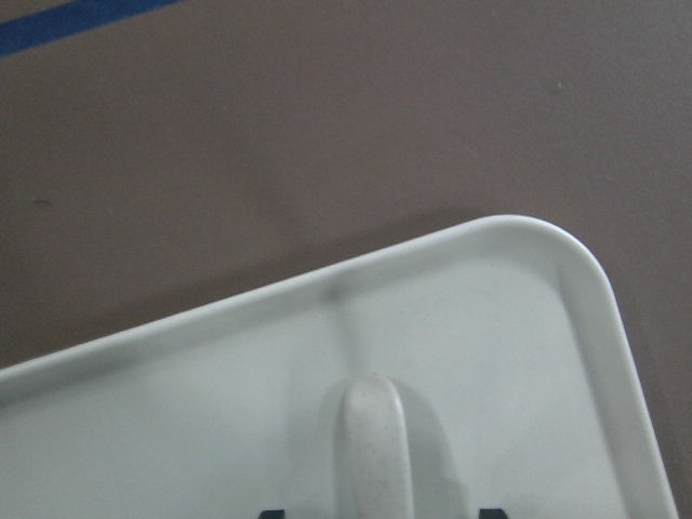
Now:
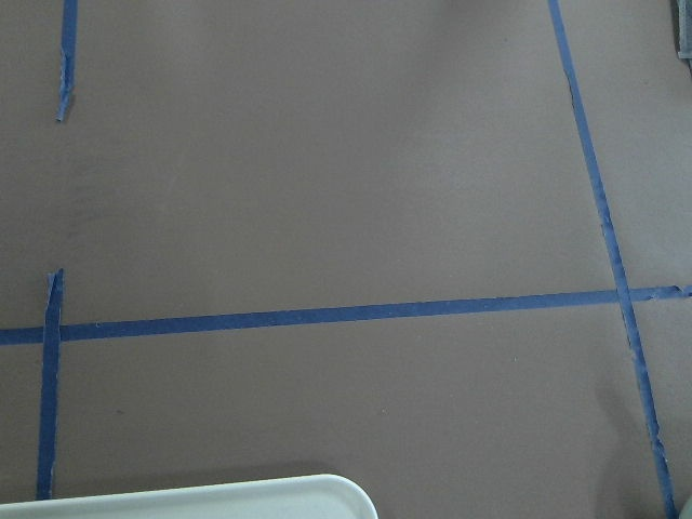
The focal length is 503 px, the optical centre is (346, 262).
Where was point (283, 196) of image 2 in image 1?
out of view
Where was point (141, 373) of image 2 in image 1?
[61, 124]
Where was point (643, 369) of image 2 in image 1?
out of view
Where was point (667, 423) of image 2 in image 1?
out of view
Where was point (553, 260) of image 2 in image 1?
out of view
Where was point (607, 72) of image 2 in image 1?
out of view
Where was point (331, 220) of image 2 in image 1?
out of view
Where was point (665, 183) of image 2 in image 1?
out of view
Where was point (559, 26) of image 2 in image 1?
out of view
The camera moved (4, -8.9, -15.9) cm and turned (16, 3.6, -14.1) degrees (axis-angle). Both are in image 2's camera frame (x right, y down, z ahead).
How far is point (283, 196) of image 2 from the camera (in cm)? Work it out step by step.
Match in image 1: out of view, so can't triangulate
Depth ≈ 36.0 cm
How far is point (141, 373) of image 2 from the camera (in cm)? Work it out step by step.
Match in image 1: (61, 124)
Lens distortion: small
With the camera's turn undone = (61, 124) rotated by (-16, -3.6, 14.1) degrees = (60, 197)
Parallax in y = 197 - 373 = -176 px
Pixels from centre = 197 - 262 = -65 px
Depth = (focal length · move down - pixels from centre · move ahead) / parallax = (503 · (-8.9) - (-65) · (-15.9)) / (-176) = (-4476.7 - 1033.5) / (-176) = -5510.2 / (-176) = 31.3 cm
